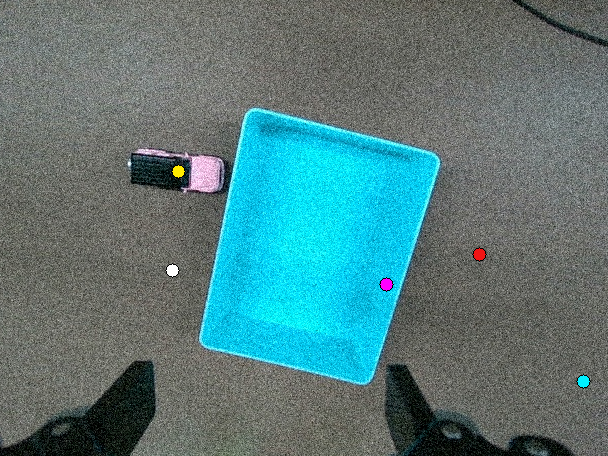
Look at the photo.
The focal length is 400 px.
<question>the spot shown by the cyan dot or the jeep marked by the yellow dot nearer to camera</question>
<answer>The jeep marked by the yellow dot sits closer.</answer>
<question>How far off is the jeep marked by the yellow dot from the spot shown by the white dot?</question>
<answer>Roughly 166 mm.</answer>
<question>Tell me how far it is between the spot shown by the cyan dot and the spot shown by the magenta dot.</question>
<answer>My estimate is 388 mm.</answer>
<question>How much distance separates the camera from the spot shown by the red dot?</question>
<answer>Its depth is about 596 mm.</answer>
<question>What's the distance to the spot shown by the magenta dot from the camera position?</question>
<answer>540 mm from the camera.</answer>
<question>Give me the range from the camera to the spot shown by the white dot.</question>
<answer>The camera is 615 mm from the spot shown by the white dot.</answer>
